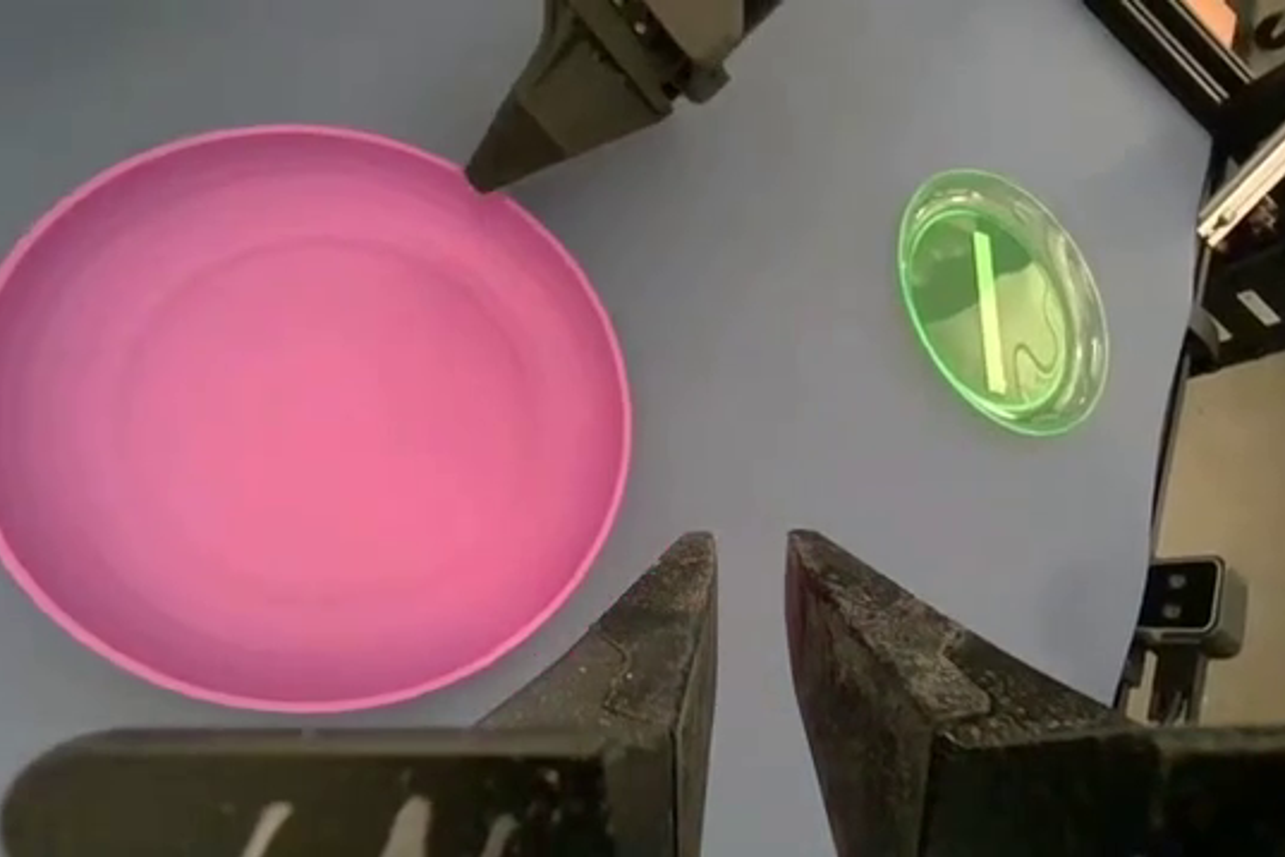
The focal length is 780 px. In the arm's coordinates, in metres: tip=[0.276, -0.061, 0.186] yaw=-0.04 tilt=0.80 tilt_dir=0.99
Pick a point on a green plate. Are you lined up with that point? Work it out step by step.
Green plate: at (1001, 295)
Going straight down, the gripper lands at: (490, 639)
Gap right in the picture ≈ 0.272 m
Gap up in the picture ≈ 0.192 m
Picture right, in the arm's axes = (cos(yaw), sin(yaw)) = (cos(-0.04), sin(-0.04)) = (0.999, -0.040)
Picture up, in the arm's axes = (-sin(yaw), cos(yaw)) = (0.040, 0.999)
Move = gap right * picture right + gap up * picture up = 0.272 * (0.999, -0.040) + 0.192 * (0.040, 0.999) = (0.279, 0.181) m
Target = tip + move = (0.276, -0.061) + (0.279, 0.181) = (0.555, 0.120) m
Length of the move = sqrt(0.279^2 + 0.181^2) = 0.333 m
Lined up (within 0.02 m)? 0.333 >= 0.02, so no
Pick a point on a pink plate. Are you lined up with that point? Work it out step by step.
Pink plate: at (293, 403)
Going straight down, the gripper lands at: (490, 639)
Gap right in the picture ≈ -0.066 m
Gap up in the picture ≈ 0.073 m
Picture right, in the arm's axes = (cos(yaw), sin(yaw)) = (cos(-0.04), sin(-0.04)) = (0.999, -0.040)
Picture up, in the arm's axes = (-sin(yaw), cos(yaw)) = (0.040, 0.999)
Move = gap right * picture right + gap up * picture up = -0.066 * (0.999, -0.040) + 0.073 * (0.040, 0.999) = (-0.063, 0.076) m
Target = tip + move = (0.276, -0.061) + (-0.063, 0.076) = (0.213, 0.015) m
Length of the move = sqrt((-0.063)^2 + 0.076^2) = 0.099 m
Lined up (within 0.02 m)? 0.099 >= 0.02, so no
